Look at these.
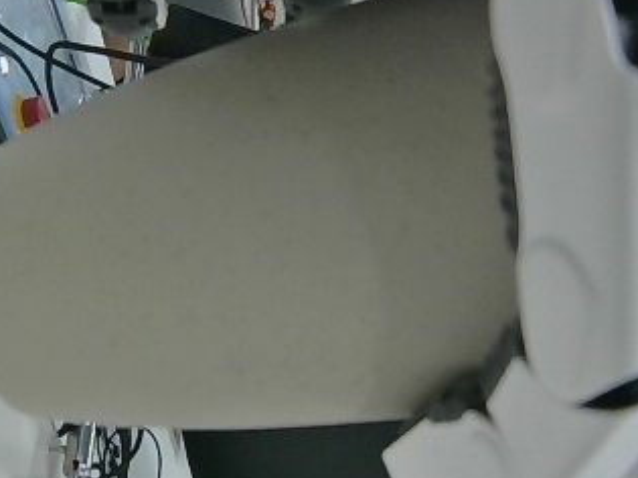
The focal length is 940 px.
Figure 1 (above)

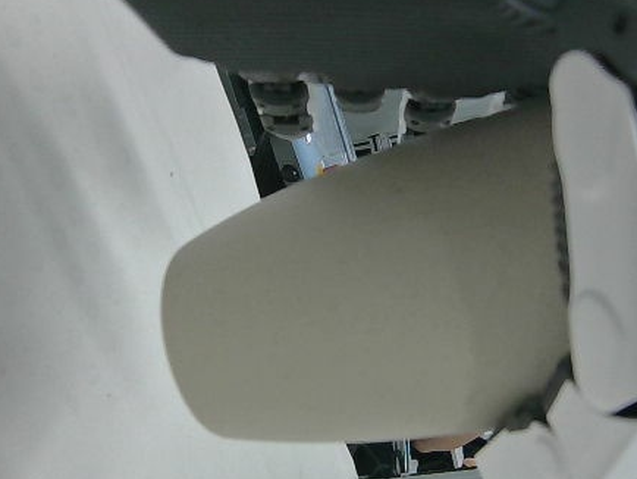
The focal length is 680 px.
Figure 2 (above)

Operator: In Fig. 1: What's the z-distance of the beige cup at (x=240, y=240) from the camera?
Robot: Roughly 12.1 cm from the viewpoint.
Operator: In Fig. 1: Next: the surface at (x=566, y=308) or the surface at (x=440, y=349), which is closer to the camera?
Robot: That would be the surface at (x=566, y=308).
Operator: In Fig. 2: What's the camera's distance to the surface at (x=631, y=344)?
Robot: Maybe 8.0 cm.
